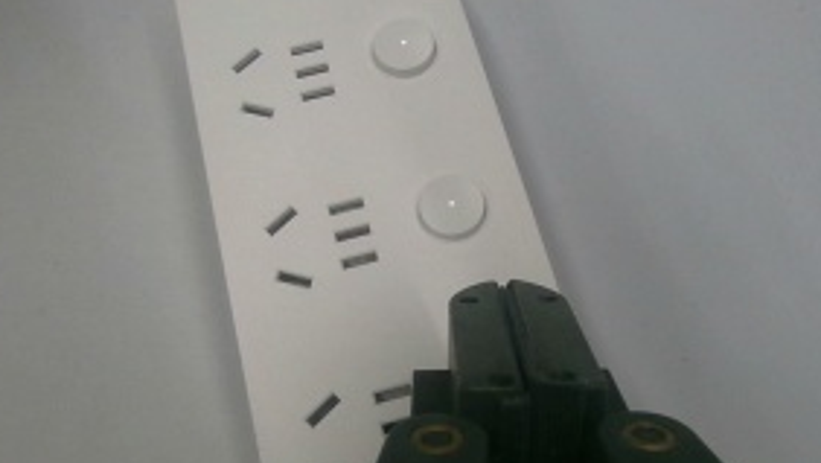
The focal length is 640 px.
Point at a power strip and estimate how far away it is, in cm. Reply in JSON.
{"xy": [371, 199], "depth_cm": 14.0}
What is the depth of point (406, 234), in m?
0.138
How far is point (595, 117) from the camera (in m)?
0.181
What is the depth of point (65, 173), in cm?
17.5
